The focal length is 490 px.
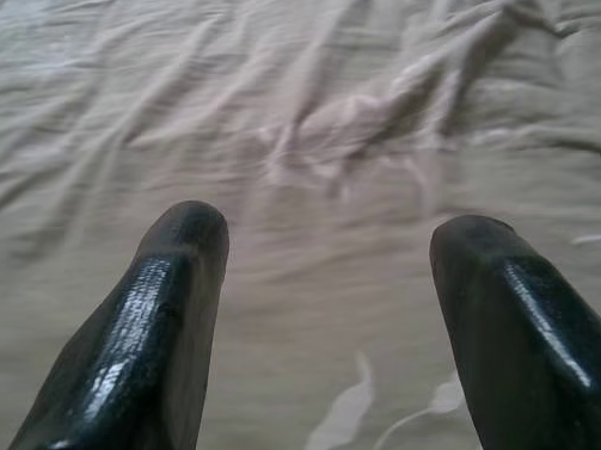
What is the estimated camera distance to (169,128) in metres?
0.40

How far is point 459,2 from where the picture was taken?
43.7 centimetres

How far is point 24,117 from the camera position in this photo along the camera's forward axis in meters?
0.42

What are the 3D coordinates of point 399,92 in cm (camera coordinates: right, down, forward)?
(8.0, -10.7, 38.2)

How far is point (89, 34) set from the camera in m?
0.48

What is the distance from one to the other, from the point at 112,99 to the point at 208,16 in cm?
13.3

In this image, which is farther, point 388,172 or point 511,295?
point 388,172

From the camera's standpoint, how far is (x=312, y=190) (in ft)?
1.15

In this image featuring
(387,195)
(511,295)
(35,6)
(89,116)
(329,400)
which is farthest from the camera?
(35,6)

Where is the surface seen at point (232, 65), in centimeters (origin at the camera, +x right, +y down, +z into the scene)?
(-6.1, -14.5, 42.9)

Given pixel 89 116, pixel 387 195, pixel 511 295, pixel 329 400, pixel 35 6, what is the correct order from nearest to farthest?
pixel 511 295
pixel 329 400
pixel 387 195
pixel 89 116
pixel 35 6

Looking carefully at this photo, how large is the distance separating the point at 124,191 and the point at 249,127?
0.11m

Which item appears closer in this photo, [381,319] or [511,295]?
[511,295]

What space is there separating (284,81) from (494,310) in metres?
0.36

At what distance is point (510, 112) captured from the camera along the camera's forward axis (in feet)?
1.21

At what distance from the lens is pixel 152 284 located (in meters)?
0.07

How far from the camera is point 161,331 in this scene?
0.200 feet

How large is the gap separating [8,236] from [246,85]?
0.22 m

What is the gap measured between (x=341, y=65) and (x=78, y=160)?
0.23 metres

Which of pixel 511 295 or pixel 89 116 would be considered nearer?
pixel 511 295

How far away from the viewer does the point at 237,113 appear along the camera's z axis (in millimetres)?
394

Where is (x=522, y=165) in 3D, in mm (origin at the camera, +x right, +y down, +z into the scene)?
(161, -43, 344)

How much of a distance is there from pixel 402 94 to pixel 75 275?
0.28m
